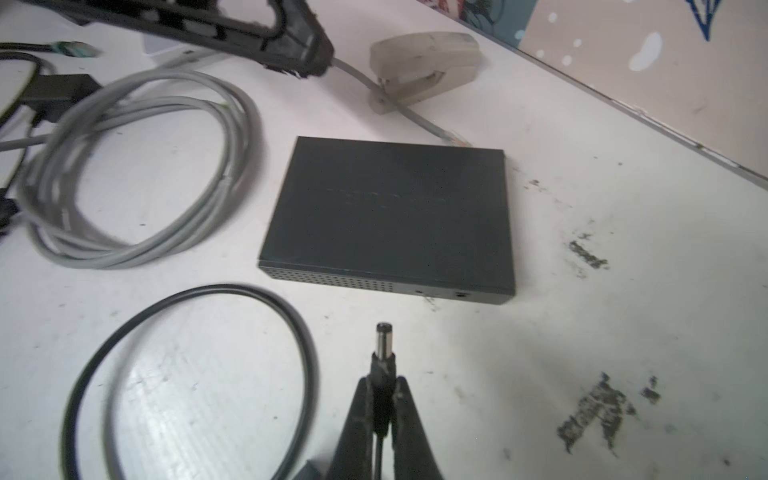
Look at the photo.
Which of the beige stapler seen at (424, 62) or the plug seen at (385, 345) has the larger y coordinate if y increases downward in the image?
the plug
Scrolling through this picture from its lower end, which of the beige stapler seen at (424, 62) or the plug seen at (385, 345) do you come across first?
the plug
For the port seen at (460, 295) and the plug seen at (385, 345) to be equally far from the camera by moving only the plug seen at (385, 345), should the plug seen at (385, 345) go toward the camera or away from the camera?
away from the camera
